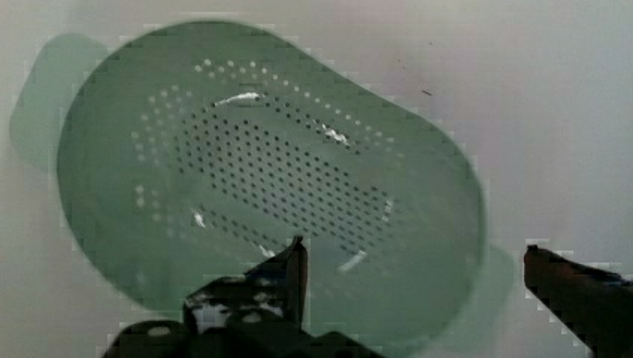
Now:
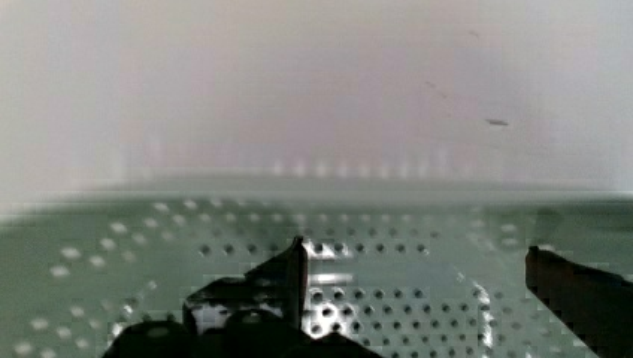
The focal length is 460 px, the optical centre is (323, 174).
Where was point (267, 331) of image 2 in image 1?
on the gripper
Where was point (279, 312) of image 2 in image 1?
on the gripper
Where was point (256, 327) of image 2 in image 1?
on the gripper
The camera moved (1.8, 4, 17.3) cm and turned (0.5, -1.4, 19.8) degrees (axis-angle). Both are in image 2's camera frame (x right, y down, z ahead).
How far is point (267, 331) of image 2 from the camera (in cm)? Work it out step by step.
Same point in image 1: it moves with the camera, so can't triangulate
Estimated depth ≈ 9.7 cm
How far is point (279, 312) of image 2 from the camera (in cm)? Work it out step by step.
Same point in image 1: it moves with the camera, so can't triangulate
Estimated depth ≈ 11.0 cm
